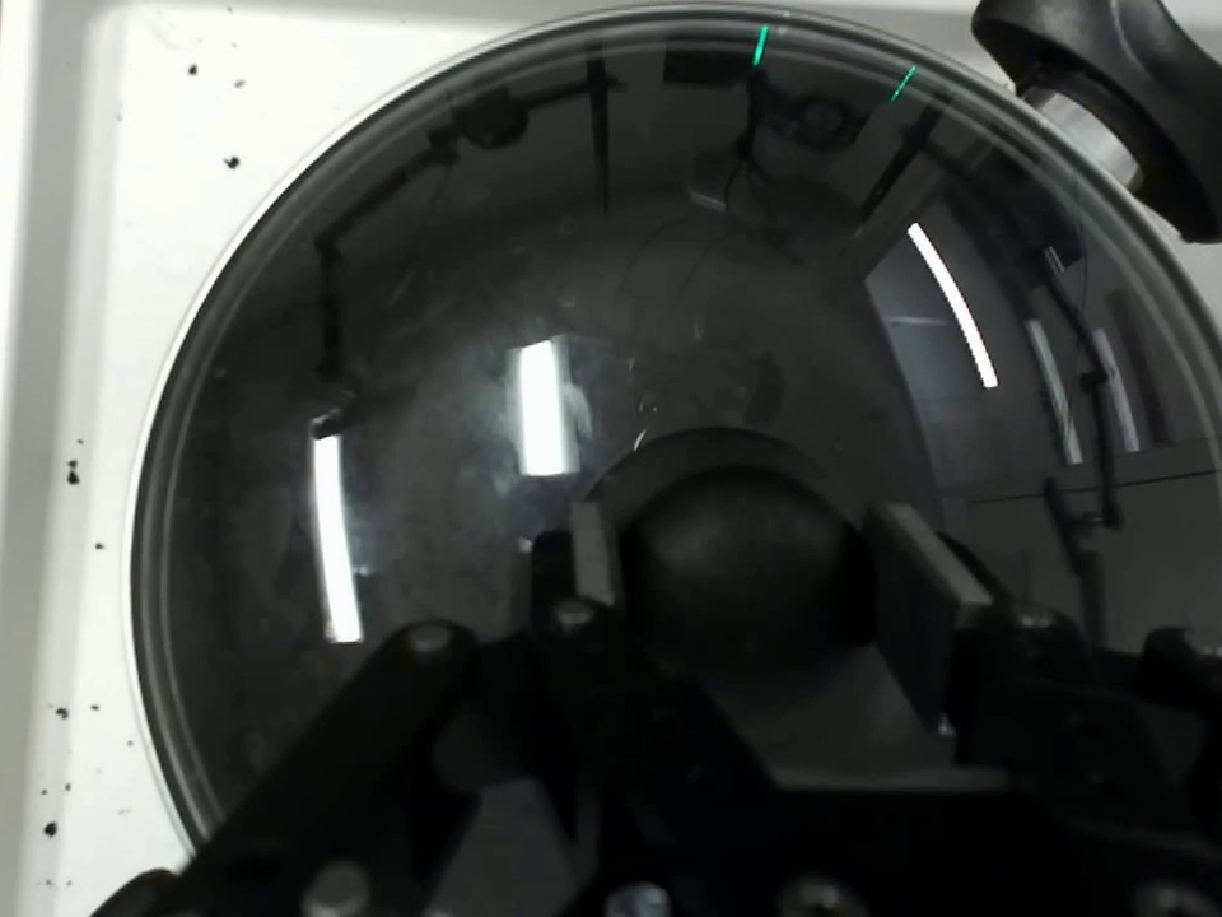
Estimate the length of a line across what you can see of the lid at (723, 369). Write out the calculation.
Physical size ≈ 24.0 cm
Edges: (144, 470), (1190, 288)
Apparent size = sqrt((1190 - 144)^2 + (470 - 288)^2) = 1062 px
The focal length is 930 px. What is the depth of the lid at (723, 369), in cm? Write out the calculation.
Depth = focal length * physical size / apparent size = 930 * 24.0 / 1062 = 21.0 cm
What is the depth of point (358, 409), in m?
0.221
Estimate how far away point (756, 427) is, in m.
0.215
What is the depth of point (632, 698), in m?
0.101
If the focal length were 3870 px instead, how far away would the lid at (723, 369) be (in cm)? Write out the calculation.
Depth = focal length * physical size / apparent size = 3870 * 24.0 / 1062 = 87.5 cm
